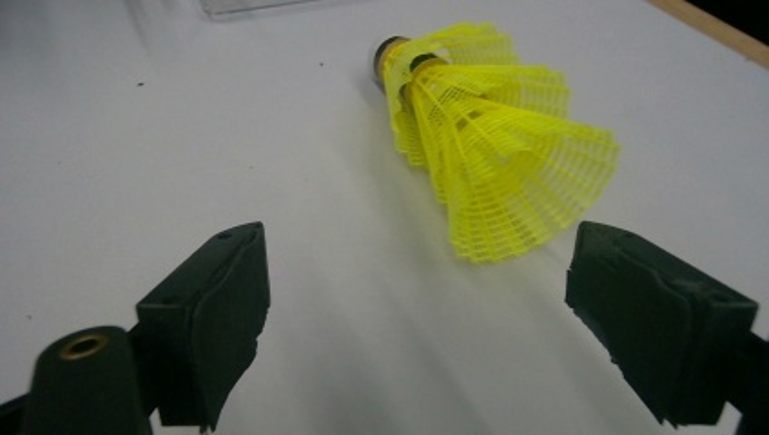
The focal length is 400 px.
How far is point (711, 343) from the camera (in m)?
0.063
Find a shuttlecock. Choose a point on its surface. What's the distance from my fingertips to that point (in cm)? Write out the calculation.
Where the fingertips would meet: at (414, 240), depth ≈ 11.2 cm
Shuttlecock: at (465, 75), depth ≈ 15.1 cm
Ahead = object depth - fingertip depth = 15.1 - 11.2 = 3.9 cm
Right of the fingertips ≈ 2.2 cm
Down from the fingertips ≈ -6.1 cm
Total distance = √(ahead² + right² + down²) = √(3.9² + 2.2² + (-6.1)²) = 7.6 cm
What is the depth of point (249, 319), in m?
0.082
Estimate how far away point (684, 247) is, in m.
0.175
